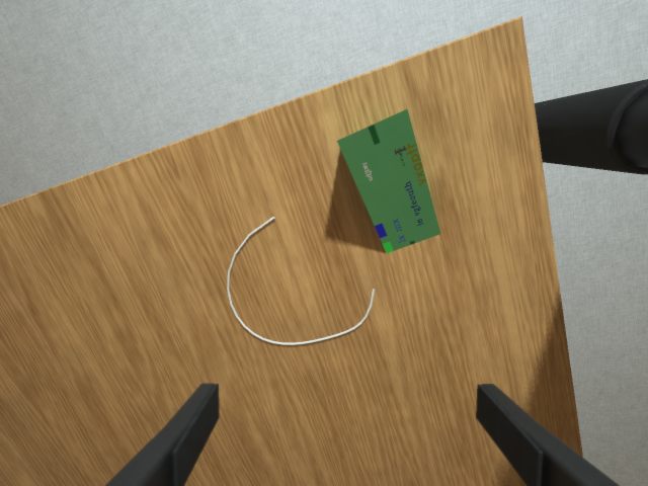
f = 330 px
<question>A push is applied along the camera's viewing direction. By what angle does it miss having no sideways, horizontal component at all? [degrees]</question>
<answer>18 degrees.</answer>
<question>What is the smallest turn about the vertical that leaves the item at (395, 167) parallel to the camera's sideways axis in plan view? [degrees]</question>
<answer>67 degrees.</answer>
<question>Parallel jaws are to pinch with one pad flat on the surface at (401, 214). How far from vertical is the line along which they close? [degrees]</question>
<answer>26 degrees.</answer>
